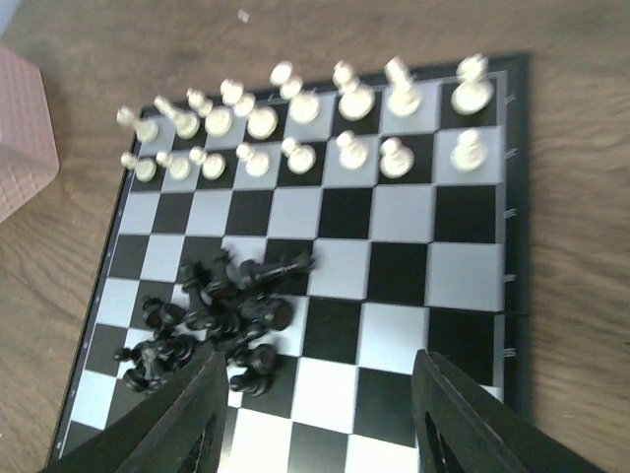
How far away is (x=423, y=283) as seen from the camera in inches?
7.49

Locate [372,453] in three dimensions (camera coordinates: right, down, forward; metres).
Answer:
(0.028, 0.101, 0.177)

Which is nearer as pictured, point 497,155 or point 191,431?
point 191,431

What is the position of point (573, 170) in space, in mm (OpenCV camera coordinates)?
(133, -33, 194)

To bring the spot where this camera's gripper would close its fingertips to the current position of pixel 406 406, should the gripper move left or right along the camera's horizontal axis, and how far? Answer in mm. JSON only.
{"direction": "right", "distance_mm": 42}

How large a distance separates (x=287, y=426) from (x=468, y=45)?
24.5cm

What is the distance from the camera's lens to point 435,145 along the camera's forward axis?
0.21 m

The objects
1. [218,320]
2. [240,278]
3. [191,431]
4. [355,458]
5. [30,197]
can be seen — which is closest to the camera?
[191,431]

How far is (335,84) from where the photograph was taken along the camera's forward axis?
0.806 feet

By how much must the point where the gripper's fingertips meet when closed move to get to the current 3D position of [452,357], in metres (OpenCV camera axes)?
(0.063, 0.021, 0.081)

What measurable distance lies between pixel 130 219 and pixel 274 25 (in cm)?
18.9

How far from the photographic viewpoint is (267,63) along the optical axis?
0.974 ft

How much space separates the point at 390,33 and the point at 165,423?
272 millimetres

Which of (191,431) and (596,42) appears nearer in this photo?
(191,431)

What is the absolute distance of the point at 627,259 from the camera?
0.17 metres

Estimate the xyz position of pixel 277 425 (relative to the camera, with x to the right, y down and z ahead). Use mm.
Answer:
(-19, 98, 198)

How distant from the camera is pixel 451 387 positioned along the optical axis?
0.241 feet

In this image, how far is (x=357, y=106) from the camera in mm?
226

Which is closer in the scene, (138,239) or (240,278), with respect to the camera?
(240,278)

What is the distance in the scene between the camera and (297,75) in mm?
282

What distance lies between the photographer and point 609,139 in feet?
0.63

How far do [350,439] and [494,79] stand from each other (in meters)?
0.20

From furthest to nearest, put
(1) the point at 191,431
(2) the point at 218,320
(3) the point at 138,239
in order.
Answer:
(3) the point at 138,239, (2) the point at 218,320, (1) the point at 191,431

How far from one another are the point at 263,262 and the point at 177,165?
0.10 metres

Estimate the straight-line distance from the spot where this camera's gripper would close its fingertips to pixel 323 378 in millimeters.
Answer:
108

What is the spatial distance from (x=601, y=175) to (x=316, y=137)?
15.3cm

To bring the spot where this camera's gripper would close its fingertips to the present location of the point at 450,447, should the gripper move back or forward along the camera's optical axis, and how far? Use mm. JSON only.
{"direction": "back", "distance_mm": 18}
